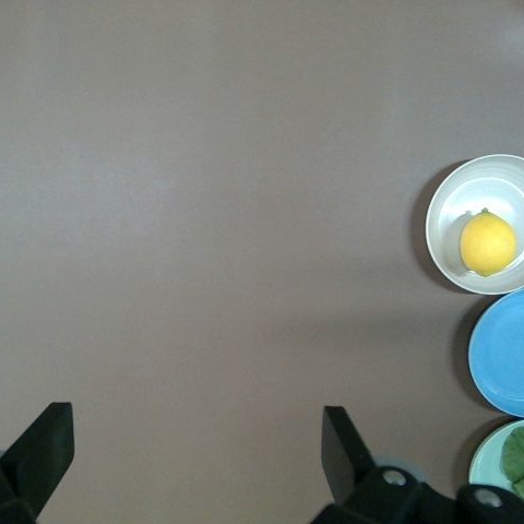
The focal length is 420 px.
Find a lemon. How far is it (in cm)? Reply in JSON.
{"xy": [488, 243], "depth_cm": 55.9}
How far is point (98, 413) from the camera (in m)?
0.651
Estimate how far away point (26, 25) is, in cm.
60.0
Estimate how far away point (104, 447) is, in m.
0.656
